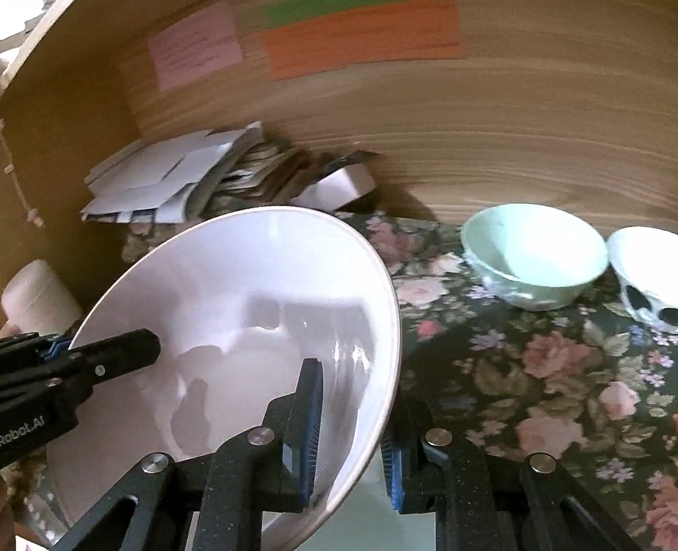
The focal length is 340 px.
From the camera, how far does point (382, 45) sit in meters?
0.282

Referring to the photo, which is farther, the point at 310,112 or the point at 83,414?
the point at 310,112

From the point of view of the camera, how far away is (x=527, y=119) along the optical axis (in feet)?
0.918

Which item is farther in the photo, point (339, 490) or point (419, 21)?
point (419, 21)

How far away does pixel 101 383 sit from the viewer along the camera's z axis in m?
0.133

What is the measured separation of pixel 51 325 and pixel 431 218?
0.450 metres

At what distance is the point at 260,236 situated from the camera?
154mm

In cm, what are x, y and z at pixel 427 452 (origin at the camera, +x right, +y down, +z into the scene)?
(2.1, 4.2, 7.3)

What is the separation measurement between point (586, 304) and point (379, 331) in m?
0.269

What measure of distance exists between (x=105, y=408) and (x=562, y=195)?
1.402 ft

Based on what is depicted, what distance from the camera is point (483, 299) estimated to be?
29.8cm

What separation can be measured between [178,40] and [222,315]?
1.257 feet

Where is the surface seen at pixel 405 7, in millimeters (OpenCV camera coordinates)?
(61, -252, 248)

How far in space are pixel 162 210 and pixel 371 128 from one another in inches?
8.99

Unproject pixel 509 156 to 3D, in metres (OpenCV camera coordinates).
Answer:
(0.175, -0.125, 0.313)

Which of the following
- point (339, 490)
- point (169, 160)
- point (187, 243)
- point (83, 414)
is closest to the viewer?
point (339, 490)

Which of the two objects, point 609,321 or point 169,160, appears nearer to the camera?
point 609,321

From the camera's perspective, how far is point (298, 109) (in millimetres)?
358

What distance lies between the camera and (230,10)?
29.0cm

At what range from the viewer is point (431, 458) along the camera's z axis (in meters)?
0.072

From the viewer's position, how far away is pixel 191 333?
16.6 centimetres

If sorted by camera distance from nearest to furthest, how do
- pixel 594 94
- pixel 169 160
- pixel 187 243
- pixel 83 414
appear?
pixel 83 414
pixel 187 243
pixel 594 94
pixel 169 160

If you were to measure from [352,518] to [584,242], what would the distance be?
316mm
